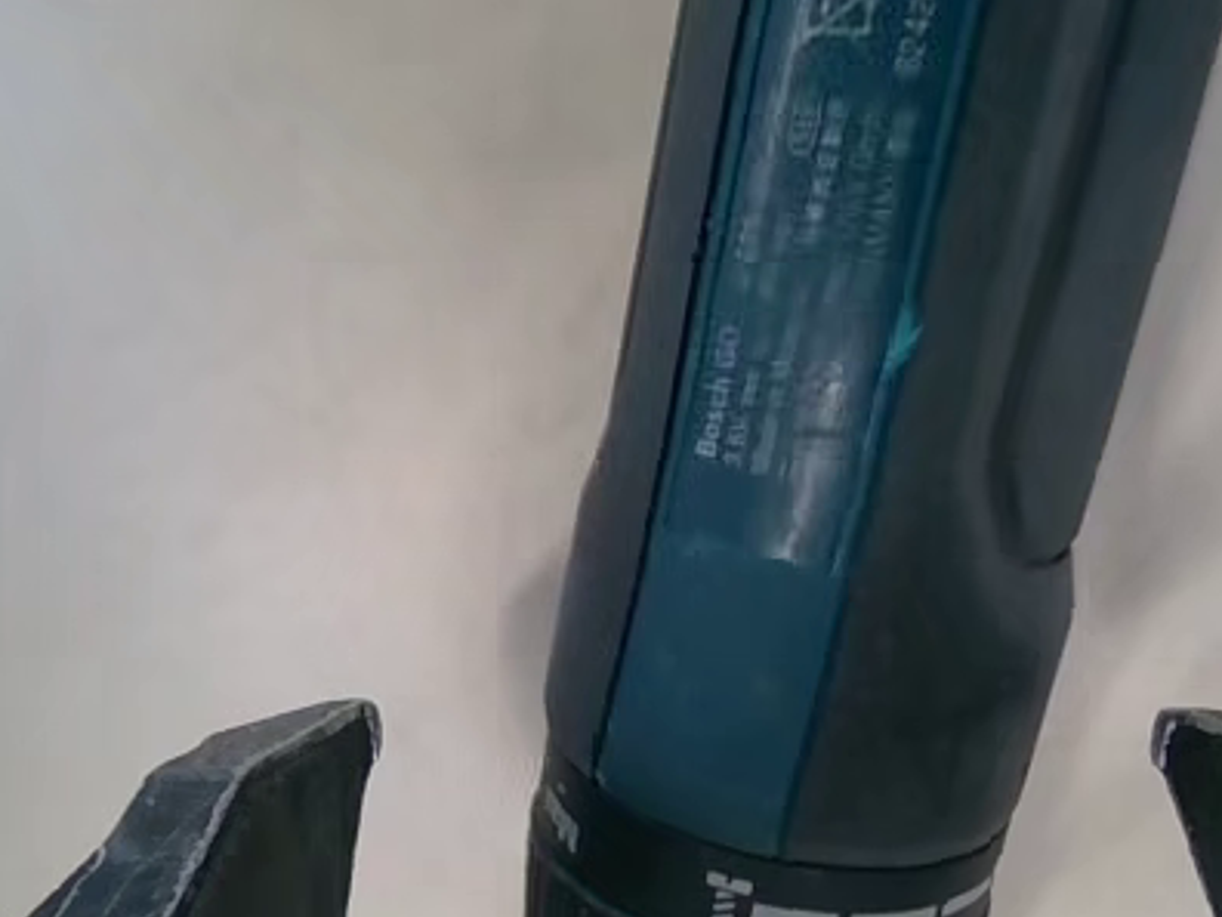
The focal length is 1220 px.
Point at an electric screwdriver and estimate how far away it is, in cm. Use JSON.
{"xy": [936, 75], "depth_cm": 7.1}
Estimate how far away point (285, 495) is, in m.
0.126
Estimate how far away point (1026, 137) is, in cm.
7.3
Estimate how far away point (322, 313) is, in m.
0.119
